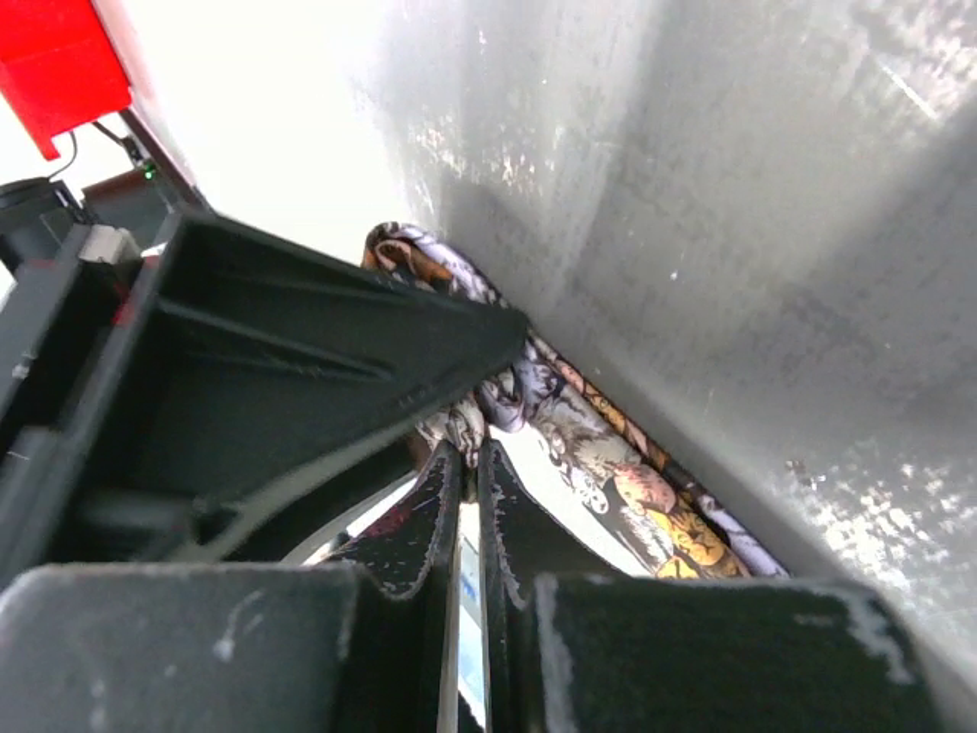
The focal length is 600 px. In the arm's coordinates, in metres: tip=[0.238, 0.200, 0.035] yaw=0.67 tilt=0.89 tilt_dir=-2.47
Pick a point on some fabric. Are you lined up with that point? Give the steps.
Fabric: at (599, 449)
Spot straight below the gripper: (519, 421)
Error right in the image ≈ 0.024 m
Error up in the image ≈ 0.012 m, ignoring height (the point only appears below the landing spot because of the viewpoint)
Image right, in the arm's axes = (cos(yaw), sin(yaw)) = (cos(0.67), sin(0.67)) = (0.784, 0.621)
Image up, in the arm's axes = (-sin(yaw), cos(yaw)) = (-0.621, 0.784)
Move = error right × image right + error up × image up = 0.024 × (0.784, 0.621) + 0.012 × (-0.621, 0.784) = (0.011, 0.024) m
Target = tip + move = (0.238, 0.200) + (0.011, 0.024) = (0.249, 0.224) m
Length of the move = √(0.011² + 0.024²) = 0.026 m
Lined up (within 0.02 m)? 0.026 ≥ 0.02, so no
